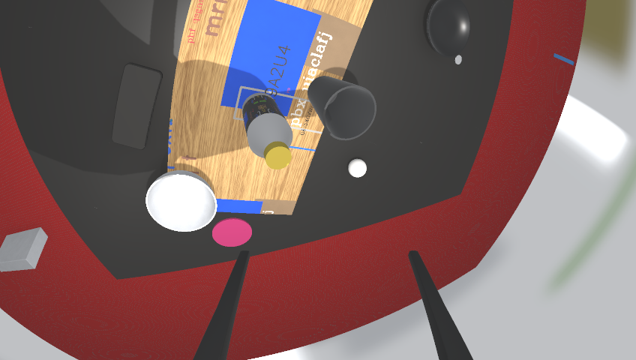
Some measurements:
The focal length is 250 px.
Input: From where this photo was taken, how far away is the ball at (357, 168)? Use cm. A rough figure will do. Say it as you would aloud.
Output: fifty centimetres
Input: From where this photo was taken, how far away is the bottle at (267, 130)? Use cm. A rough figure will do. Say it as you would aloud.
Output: twenty-eight centimetres
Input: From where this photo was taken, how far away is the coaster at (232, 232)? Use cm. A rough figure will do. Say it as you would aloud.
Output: fifty-three centimetres
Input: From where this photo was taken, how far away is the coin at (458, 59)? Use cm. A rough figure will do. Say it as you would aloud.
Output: forty-six centimetres
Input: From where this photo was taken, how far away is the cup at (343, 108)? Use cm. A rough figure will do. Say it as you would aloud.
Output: forty centimetres
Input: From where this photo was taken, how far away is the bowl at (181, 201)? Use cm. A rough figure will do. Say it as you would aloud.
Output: forty-four centimetres
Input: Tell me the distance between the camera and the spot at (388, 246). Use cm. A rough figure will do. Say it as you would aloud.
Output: two hundred thirty-eight centimetres
